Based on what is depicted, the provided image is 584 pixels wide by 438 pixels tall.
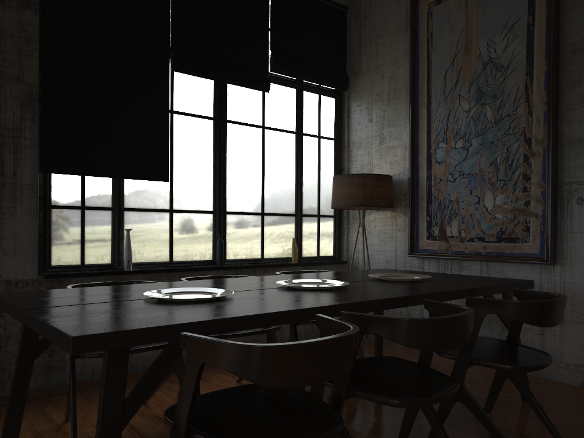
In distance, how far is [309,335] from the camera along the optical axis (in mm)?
6423

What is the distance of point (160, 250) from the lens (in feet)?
17.1

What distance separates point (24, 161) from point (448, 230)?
4.25 m

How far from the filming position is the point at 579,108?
4.62 m

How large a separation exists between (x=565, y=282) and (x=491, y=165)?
1.35m

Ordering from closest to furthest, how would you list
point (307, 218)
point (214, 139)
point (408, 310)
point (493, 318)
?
1. point (493, 318)
2. point (214, 139)
3. point (408, 310)
4. point (307, 218)

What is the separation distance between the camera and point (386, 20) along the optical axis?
6.33 metres

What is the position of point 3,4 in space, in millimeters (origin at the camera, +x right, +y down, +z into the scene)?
(-2394, -1915, 4189)

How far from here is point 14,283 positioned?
4.27 metres

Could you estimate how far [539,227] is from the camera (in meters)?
4.83

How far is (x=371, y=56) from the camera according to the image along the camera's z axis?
6.53 m

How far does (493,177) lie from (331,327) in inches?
140

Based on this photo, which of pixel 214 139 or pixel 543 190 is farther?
pixel 214 139

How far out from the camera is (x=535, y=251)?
485cm

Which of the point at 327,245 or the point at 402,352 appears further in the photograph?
the point at 327,245

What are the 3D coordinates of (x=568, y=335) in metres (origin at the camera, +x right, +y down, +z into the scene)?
(2.56, 0.93, 4.68)

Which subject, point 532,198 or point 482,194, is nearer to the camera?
point 532,198

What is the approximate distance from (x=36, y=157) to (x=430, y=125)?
4.08 metres

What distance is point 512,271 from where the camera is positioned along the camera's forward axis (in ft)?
16.7

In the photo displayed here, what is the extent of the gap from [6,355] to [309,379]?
11.2 feet

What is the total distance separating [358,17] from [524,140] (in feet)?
9.78

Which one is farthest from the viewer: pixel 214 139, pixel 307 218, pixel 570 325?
pixel 307 218

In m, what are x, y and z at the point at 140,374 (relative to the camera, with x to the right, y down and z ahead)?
(-1.46, 1.34, 4.88)
